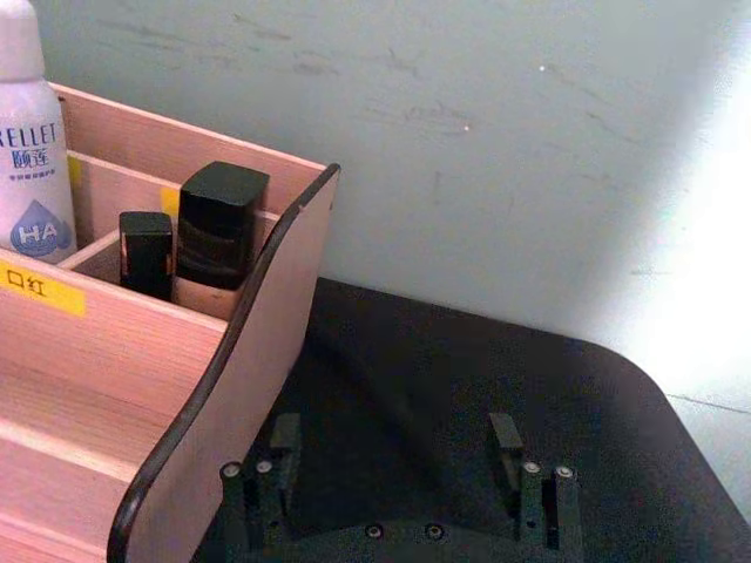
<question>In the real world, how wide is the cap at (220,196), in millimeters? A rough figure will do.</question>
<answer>about 29 mm</answer>
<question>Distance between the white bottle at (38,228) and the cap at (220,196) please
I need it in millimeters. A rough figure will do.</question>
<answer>about 90 mm</answer>
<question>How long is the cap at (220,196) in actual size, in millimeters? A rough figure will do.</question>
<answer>about 52 mm</answer>
